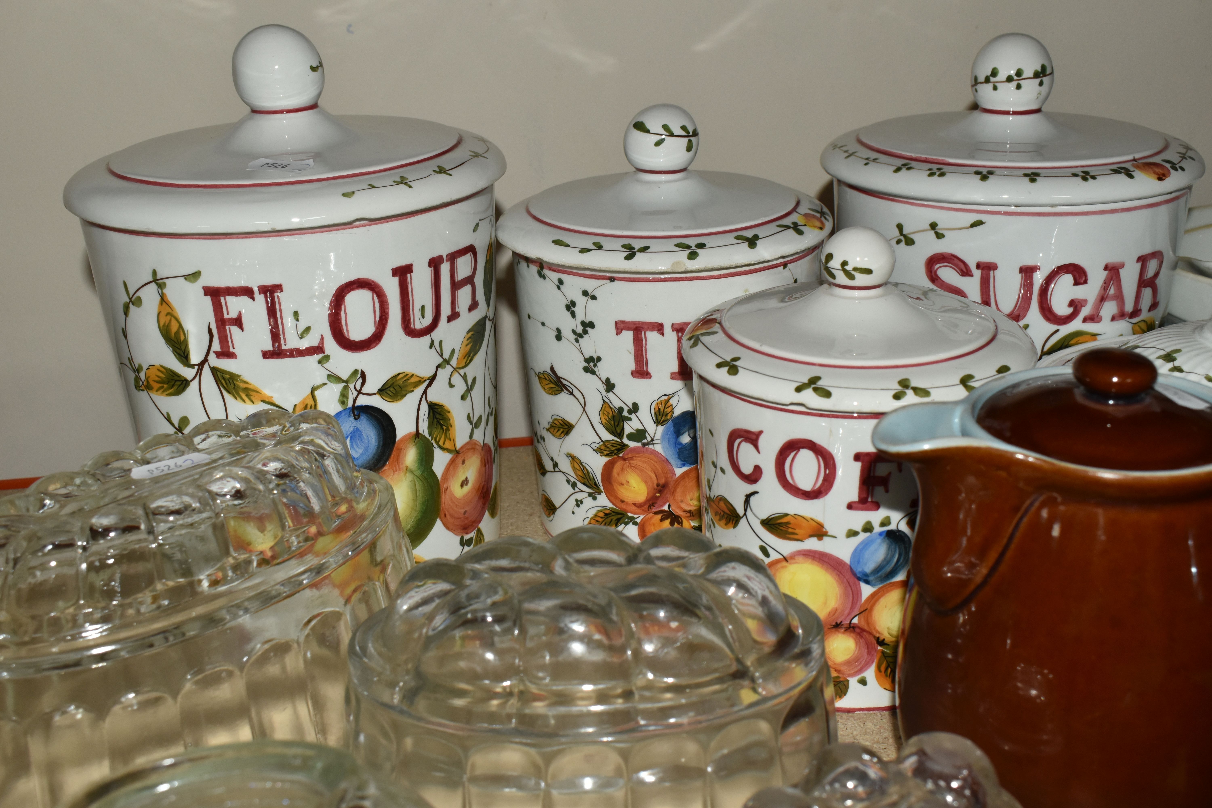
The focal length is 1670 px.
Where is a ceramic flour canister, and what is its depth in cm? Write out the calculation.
Position in the image: (311, 280)
Endpoints: (155, 138), (493, 454)
Size in pixels = √((493 − 155)² + (454 − 138)²) = 463 px
Physical size ≈ 19.0 cm
Distance from the camera = focal length × physical size / size in pixels = 1670 × 19.0 / 463 = 68.5 cm
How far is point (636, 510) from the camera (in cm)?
74.5
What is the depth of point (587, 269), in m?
0.693
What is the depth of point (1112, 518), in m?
0.505
